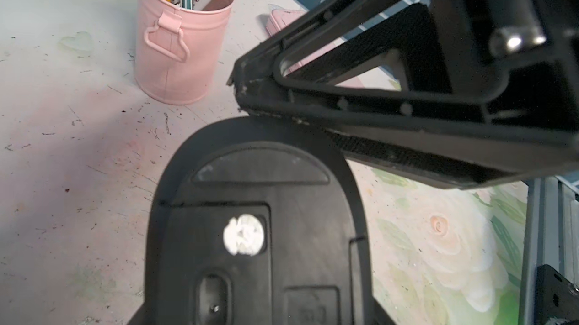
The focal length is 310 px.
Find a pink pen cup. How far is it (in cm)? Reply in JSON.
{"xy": [178, 47], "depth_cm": 28.5}
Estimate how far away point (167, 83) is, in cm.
32.0
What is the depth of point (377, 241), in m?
0.329
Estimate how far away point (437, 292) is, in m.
0.317
